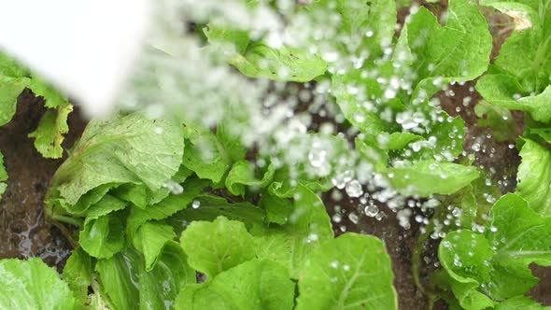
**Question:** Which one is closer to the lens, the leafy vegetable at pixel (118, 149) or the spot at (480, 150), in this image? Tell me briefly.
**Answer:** The leafy vegetable at pixel (118, 149) sits closer.

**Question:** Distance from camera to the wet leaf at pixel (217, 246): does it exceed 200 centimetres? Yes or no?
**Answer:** No.

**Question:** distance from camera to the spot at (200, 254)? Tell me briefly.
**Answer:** I'd estimate 100.1 centimetres.

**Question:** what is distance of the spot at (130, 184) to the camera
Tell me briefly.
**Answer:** Somewhere near 107.5 centimetres.

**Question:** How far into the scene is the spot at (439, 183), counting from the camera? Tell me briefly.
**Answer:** The camera is 106.5 centimetres from the spot at (439, 183).

